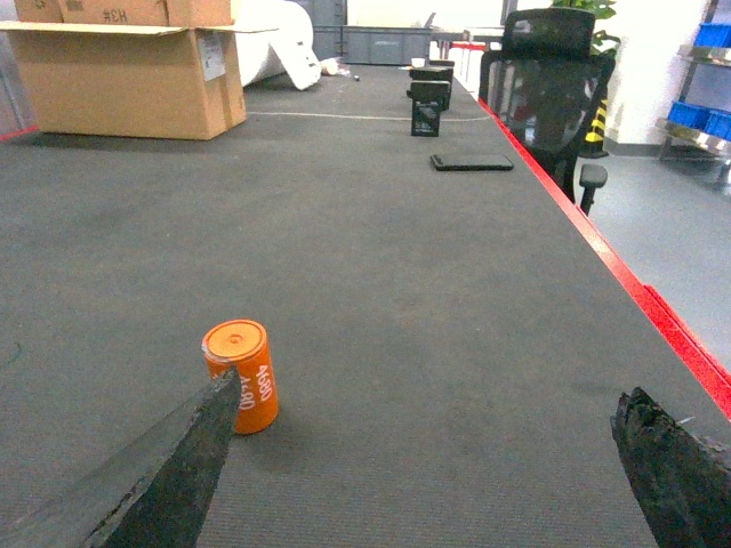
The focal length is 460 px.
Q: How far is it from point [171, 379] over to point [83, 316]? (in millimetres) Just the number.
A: 160
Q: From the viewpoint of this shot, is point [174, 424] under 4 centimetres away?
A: no
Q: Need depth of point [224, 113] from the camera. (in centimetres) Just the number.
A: 121.1
